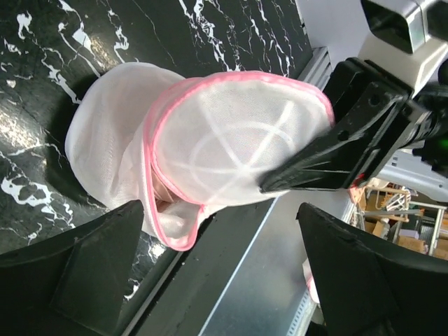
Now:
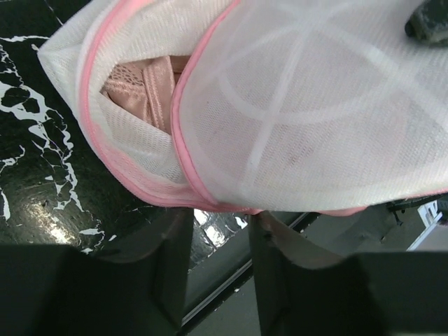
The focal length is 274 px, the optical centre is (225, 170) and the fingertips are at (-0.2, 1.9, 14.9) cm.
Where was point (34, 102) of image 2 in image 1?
[41, 191]
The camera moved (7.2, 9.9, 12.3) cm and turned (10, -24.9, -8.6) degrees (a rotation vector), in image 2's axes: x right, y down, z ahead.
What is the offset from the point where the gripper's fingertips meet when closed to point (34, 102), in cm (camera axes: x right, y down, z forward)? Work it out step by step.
In image 1: (41, 191)
Lens distortion: small
Without the rotation = (41, 191) rotated by (-10, 24.9, 8.6) degrees = (176, 217)
Parallax in x = 176 - 34 = 142 px
Pixels from centre = 176 - 225 = -49 px
Depth = (focal length * move right - pixels from centre * move ahead) / parallax = (274 * 7.2 - (-49) * 12.3) / 142 = (1972.8 - (-602.7)) / 142 = 2575.5 / 142 = 18.1 cm
Right of the camera: about -12.8 cm
Down from the camera: about -4.6 cm
Offset = (right, down, depth) - fingertips = (-12.8, -4.6, 18.1) - (-0.2, 1.9, 14.9) = (-12.6, -6.5, 3.2) cm
Between the fingers? no
